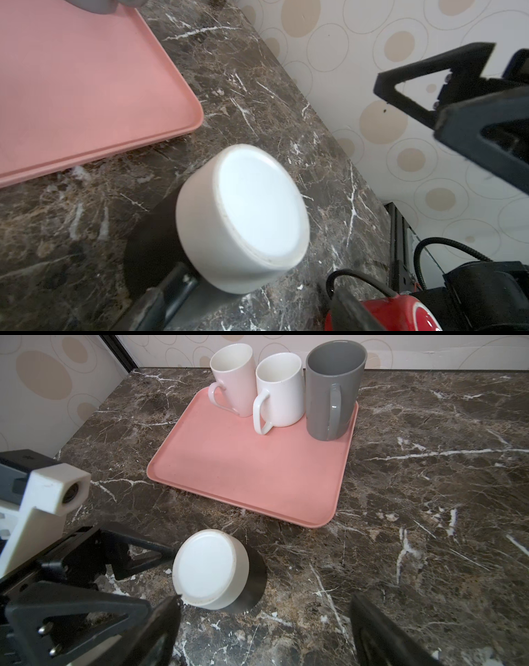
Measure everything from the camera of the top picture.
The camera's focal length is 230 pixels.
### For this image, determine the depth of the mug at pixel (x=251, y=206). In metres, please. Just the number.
0.115

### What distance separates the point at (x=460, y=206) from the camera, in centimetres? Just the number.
58.6

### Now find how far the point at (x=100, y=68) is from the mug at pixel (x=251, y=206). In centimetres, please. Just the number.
20.7

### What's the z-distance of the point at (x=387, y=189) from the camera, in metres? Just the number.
0.647

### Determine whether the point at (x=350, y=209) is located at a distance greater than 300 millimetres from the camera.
Yes.

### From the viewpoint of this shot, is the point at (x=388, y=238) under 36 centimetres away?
No.

